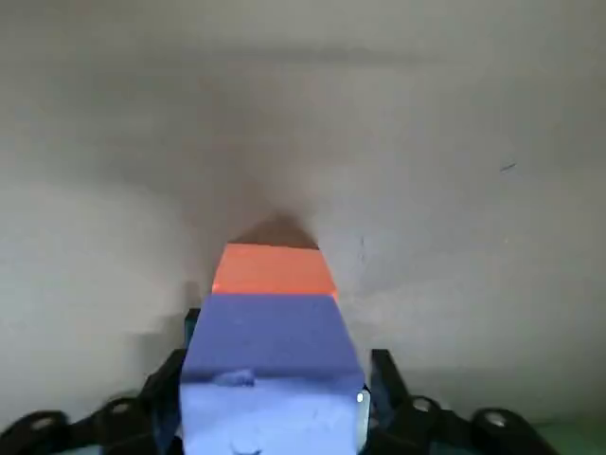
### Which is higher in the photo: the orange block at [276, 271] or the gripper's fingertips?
In the photo, the orange block at [276, 271] appears higher than the gripper's fingertips.

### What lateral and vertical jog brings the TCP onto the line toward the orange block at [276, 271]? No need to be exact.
You'd go 1 cm left and 3 cm up.

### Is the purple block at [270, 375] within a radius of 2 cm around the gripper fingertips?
no

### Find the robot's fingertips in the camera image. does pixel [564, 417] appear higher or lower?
In the camera image, pixel [564, 417] appears lower than the robot's fingertips.

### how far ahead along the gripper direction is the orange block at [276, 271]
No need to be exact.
I'd say 5 cm.

